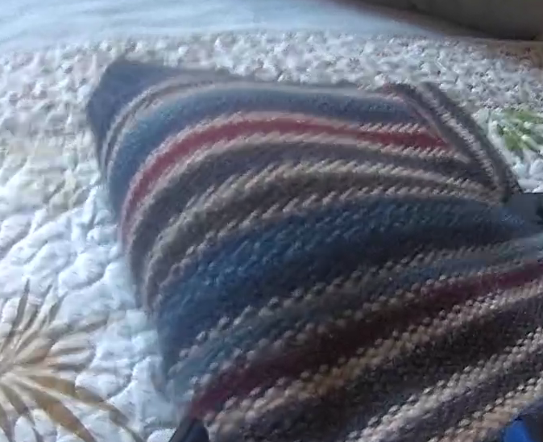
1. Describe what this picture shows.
A knitted item with blue, red, grey and cream stripes lies on a pale quilted cover with a printed plant-like pattern.
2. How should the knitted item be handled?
Grip a fold of it gently and lift slowly so the stitches don't snag or stretch.
3. Estimate the camera's range to the striped knitted garment at pixel (358, 292).
About 0.163 m.
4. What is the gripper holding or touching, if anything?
Dark parts at the right and bottom edges seem to be touching the striped knit, but it isn't clear whether they grip it.
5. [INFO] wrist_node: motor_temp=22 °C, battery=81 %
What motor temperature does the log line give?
22 °C
6. Could you work out the distance between point (259, 135) and the striped knitted garment at pixel (358, 292)?
About 0.078 m.
7. For this image, is the camera closer to point (233, 418) or not, when compared with point (501, 31)? Reply YES or NO.
YES.
8. Has point (501, 147) got more than 0.66 m of space between it and the camera? Reply YES or NO.
NO.
